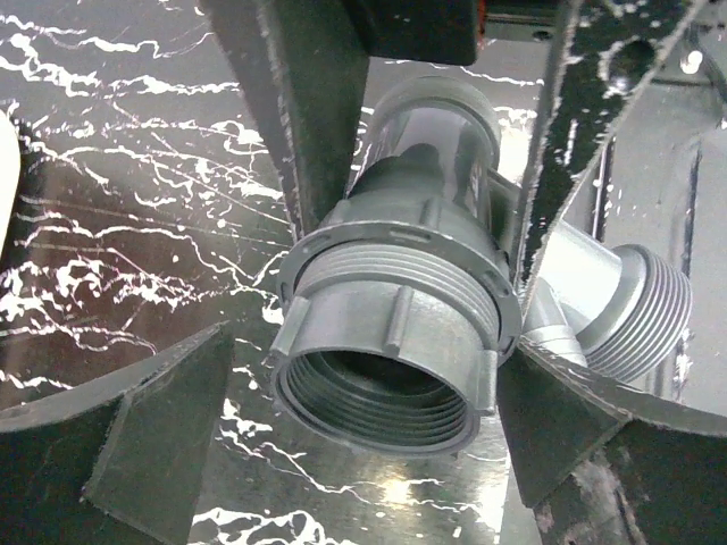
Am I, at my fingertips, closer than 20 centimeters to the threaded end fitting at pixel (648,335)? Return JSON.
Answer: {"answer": true}
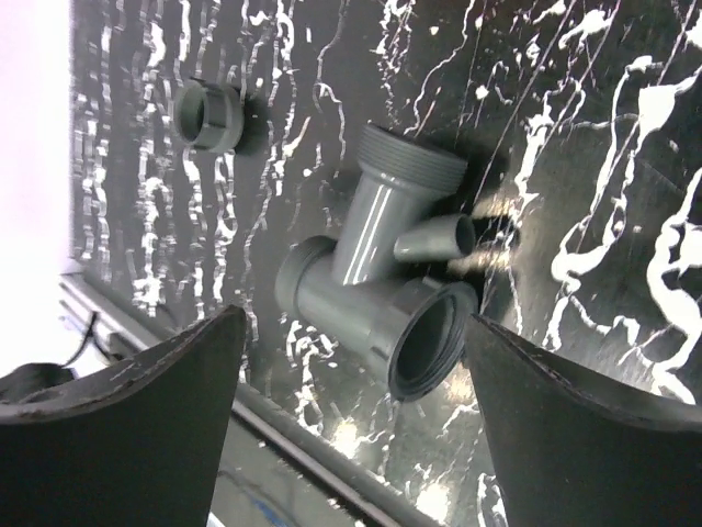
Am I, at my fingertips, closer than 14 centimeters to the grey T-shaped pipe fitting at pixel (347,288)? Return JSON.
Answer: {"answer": true}
